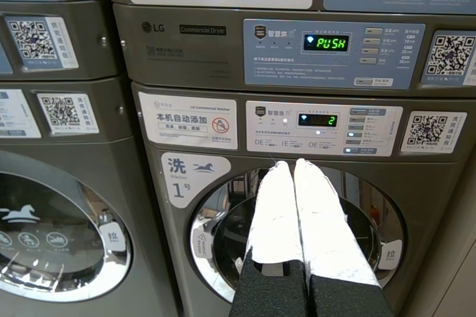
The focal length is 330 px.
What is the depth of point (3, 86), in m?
0.626
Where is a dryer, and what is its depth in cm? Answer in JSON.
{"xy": [50, 252], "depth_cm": 92.6}
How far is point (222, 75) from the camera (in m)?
0.576
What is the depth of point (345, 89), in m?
0.574
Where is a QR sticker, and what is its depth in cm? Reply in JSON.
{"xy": [66, 106], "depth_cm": 65.8}
